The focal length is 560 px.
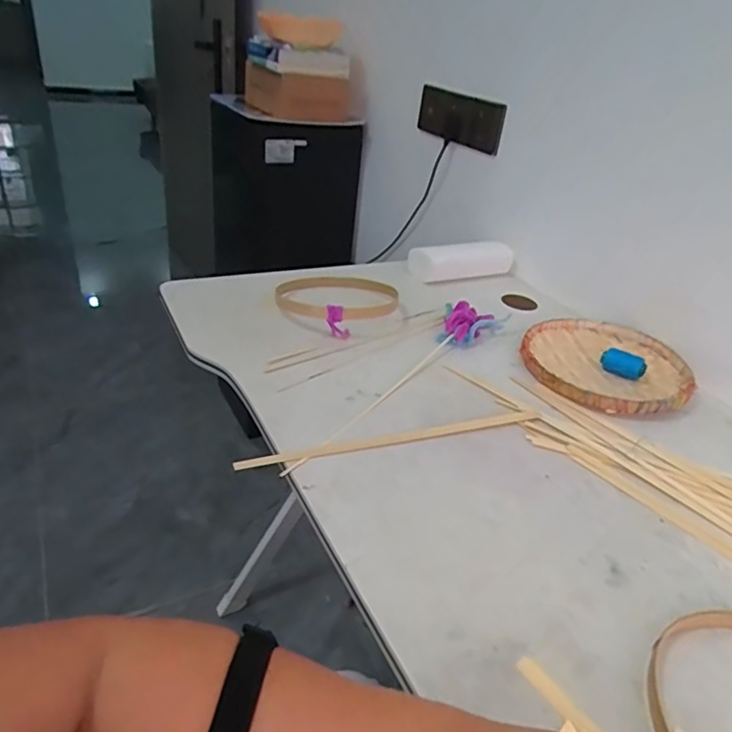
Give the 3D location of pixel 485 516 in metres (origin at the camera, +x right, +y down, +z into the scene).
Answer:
(0.105, 0.133, 0.492)

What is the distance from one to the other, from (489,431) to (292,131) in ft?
3.165

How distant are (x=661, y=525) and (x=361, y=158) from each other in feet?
3.810

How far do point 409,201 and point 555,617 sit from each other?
1.111m

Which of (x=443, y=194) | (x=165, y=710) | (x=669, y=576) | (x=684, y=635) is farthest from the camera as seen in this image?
(x=443, y=194)

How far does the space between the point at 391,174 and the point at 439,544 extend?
104.8 cm

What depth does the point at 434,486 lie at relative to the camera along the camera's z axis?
1.701 ft

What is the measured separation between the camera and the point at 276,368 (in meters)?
0.663

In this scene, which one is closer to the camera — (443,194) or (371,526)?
(371,526)

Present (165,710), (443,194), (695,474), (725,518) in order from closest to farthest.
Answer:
(165,710), (725,518), (695,474), (443,194)

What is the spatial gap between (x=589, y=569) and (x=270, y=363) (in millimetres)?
399

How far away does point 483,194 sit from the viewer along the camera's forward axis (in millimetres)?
1112

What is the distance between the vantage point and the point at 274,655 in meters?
0.329

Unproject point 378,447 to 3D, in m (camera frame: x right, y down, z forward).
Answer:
(0.013, 0.081, 0.558)

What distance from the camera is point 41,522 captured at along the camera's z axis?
1338 mm

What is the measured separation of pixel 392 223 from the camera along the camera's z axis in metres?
1.417

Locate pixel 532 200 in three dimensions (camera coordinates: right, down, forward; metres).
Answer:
(0.309, -0.306, 1.036)

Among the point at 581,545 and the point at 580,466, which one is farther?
the point at 580,466

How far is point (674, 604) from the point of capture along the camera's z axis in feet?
1.457

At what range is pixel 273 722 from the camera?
295 millimetres

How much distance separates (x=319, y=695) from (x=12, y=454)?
1510mm

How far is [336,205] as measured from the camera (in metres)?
1.529
